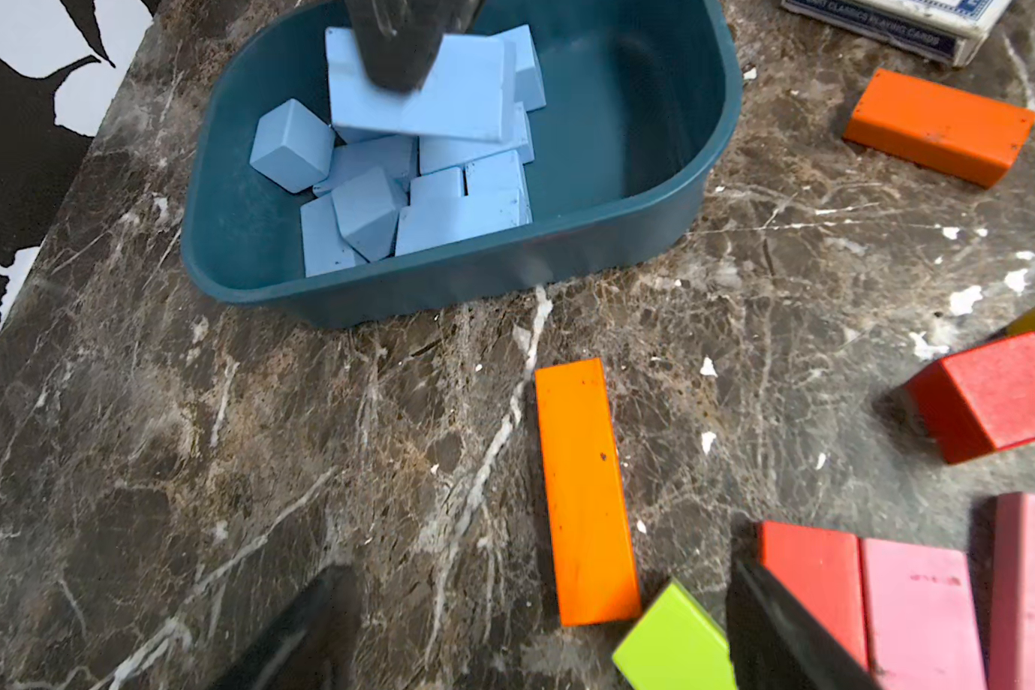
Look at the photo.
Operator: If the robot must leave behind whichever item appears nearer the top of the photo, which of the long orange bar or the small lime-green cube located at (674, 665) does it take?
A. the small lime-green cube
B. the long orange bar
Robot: A
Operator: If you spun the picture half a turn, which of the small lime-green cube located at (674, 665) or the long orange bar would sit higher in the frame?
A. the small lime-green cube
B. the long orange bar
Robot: A
